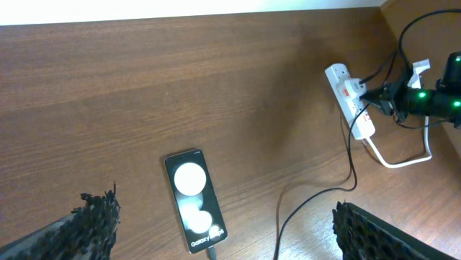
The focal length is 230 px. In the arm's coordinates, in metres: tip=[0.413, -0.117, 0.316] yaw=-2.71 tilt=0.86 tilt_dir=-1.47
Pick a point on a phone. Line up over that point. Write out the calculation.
Phone: at (205, 231)
Spot straight below the gripper: (160, 214)
Offset right in the image: about 0.077 m
Offset up in the image: about -0.027 m
Image right, in the arm's axes = (cos(yaw), sin(yaw)) = (cos(-2.71), sin(-2.71)) = (-0.908, -0.418)
Image up, in the arm's axes = (-sin(yaw), cos(yaw)) = (0.418, -0.908)
Move = offset right * image right + offset up * image up = 0.077 * (-0.908, -0.418) + (-0.027) * (0.418, -0.908) = (-0.081, -0.008) m
New position = tip + move = (0.413, -0.117) + (-0.081, -0.008) = (0.332, -0.125) m
Length of the move = sqrt((-0.081)^2 + (-0.008)^2) = 0.081 m
Lined up to begin with (within 0.02 m)? 0.081 >= 0.02, so no
